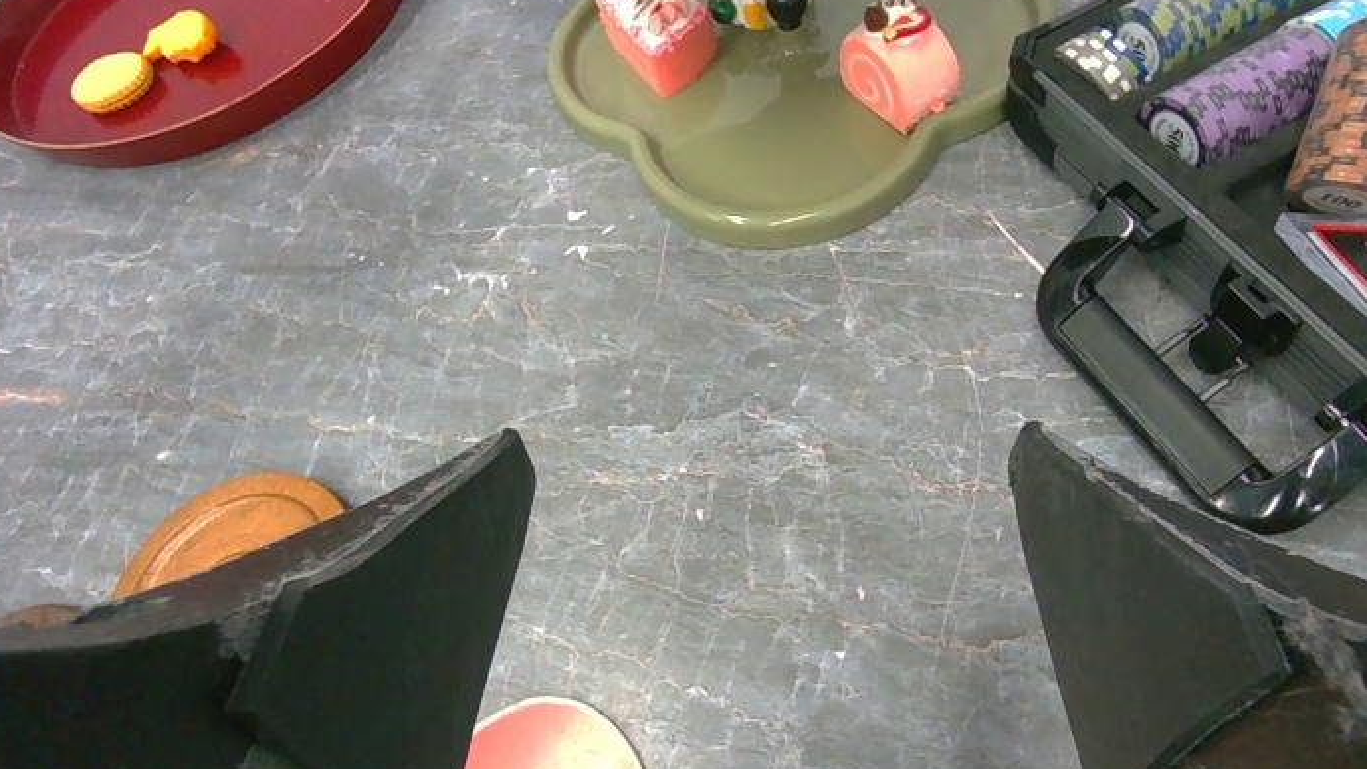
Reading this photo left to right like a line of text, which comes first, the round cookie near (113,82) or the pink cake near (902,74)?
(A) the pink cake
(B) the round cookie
B
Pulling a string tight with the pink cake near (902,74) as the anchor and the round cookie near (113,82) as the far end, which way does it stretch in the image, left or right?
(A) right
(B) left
B
